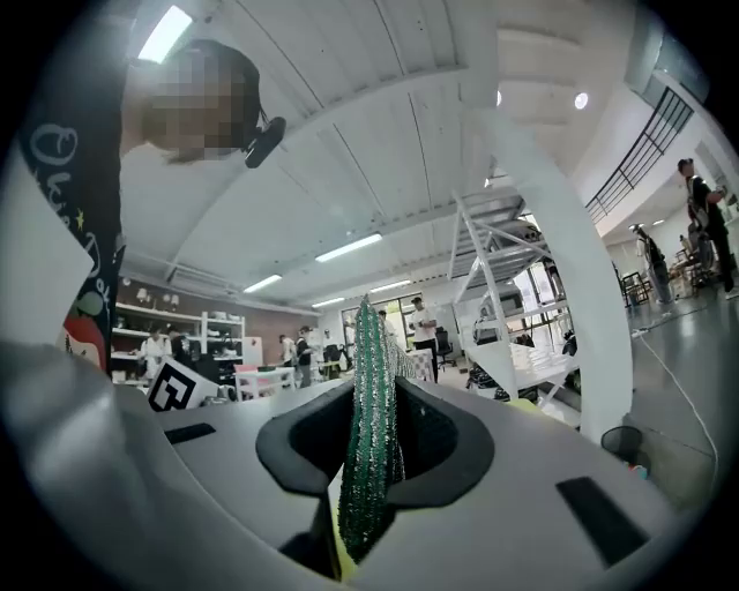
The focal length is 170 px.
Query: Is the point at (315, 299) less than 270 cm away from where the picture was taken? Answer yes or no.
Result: No
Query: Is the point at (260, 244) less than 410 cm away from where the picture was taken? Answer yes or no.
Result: Yes
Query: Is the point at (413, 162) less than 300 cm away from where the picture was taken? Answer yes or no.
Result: Yes
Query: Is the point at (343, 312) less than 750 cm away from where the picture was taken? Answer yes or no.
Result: Yes
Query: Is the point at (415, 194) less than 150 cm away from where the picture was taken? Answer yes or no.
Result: No
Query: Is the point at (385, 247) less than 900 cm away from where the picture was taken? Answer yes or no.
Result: Yes
